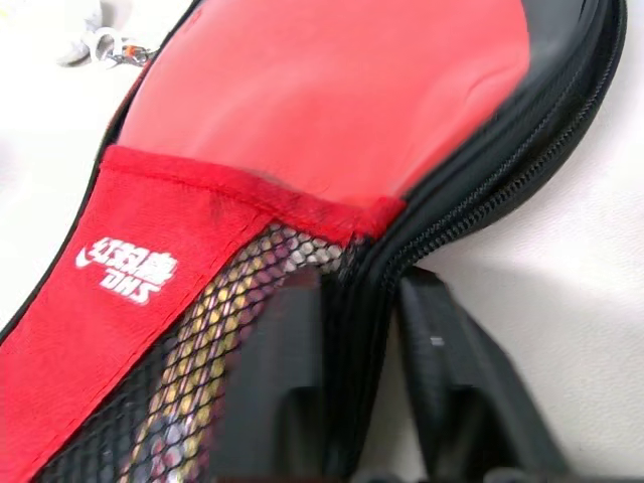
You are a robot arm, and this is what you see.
true distance the surface at (358, 134) to the surface at (353, 332) = 6 cm.
depth reading for the surface at (358, 134) = 11 cm.
which farther the surface at (363, 137) vs the surface at (353, 332) = The surface at (363, 137).
camera depth of the surface at (395, 145) = 11 cm.
measured depth of the surface at (584, 27) = 10 cm.
